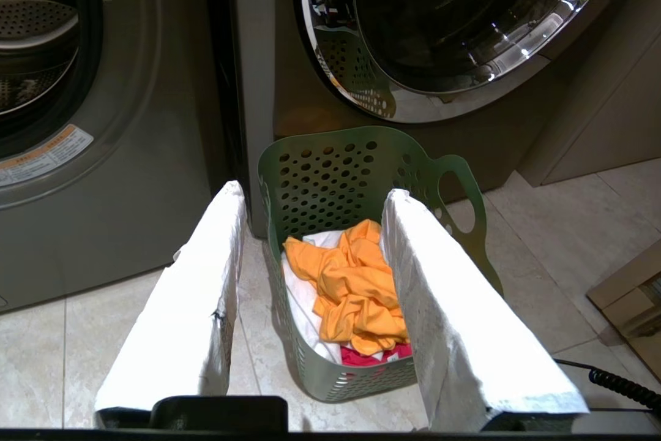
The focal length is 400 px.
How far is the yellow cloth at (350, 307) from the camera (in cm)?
67.5
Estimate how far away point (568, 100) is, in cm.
84.5
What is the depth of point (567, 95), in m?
0.840
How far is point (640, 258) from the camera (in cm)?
69.1
